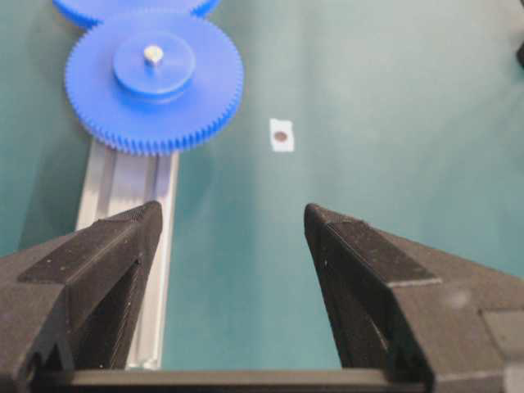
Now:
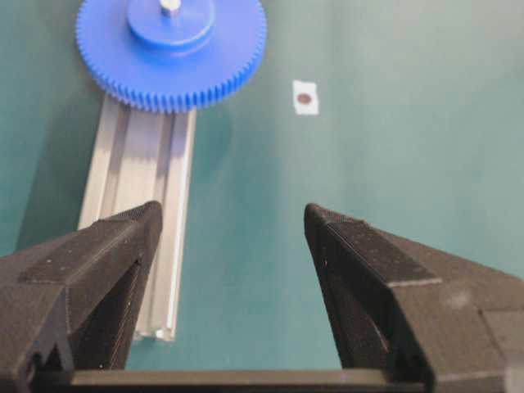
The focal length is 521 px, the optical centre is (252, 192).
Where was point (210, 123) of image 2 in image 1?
[193, 162]
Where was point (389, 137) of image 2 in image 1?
[360, 171]
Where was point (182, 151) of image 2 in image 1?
[167, 190]
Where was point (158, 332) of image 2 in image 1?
[145, 364]
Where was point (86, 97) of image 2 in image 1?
[75, 139]
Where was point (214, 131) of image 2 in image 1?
[196, 169]
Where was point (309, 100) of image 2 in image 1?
[284, 137]
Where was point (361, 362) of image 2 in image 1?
on the gripper
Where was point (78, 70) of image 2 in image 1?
[67, 113]
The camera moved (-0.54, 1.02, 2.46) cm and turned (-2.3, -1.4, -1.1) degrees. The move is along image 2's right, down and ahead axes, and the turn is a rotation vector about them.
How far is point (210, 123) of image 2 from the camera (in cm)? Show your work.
Same point in image 1: (193, 162)
Lens distortion: small
Without the rotation = (193, 162) rotated by (2.3, 1.4, 1.1) degrees = (206, 140)
Shift in y = 140 − 123 = 17 px
Pixels from centre = 140 − 192 = -52 px
Depth = (focal length × move down − pixels from centre × move ahead) / shift = (521 × 1.02 − (-52) × 2.46) / 17 = (531.42 − (-127.92)) / 17 = 659.34 / 17 = 38.8 cm
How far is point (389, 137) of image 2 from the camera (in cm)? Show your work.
Same point in image 1: (360, 171)
Lens distortion: small
Without the rotation = (360, 171) rotated by (2.3, 1.4, 1.1) degrees = (374, 152)
Shift in x = 374 − 389 = -15 px
Pixels from centre = 374 − 252 = 122 px
Depth = (focal length × move right − pixels from centre × move ahead) / shift = (521 × (-0.54) − 122 × 2.46) / (-15) = (-281.34 − 300.12) / (-15) = -581.46 / (-15) = 38.8 cm
